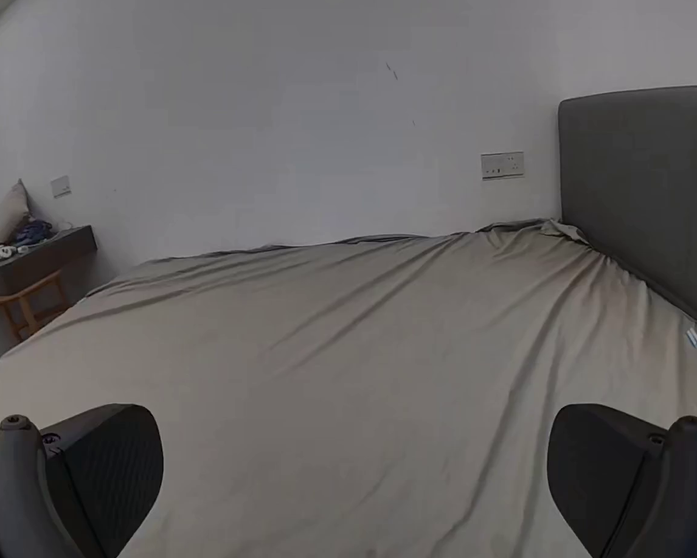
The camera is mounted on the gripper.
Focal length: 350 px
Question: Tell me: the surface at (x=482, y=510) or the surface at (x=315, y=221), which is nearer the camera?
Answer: the surface at (x=482, y=510)

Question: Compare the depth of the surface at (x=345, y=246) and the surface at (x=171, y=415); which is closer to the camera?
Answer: the surface at (x=171, y=415)

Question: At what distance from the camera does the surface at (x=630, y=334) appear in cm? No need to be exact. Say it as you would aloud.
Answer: fifty-six centimetres

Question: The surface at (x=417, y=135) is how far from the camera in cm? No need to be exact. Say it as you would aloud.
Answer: one hundred twenty-one centimetres

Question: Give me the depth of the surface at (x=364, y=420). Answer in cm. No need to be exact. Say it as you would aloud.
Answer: fifty-three centimetres

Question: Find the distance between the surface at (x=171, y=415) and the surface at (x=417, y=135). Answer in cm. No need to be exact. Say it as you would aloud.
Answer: one hundred eighteen centimetres

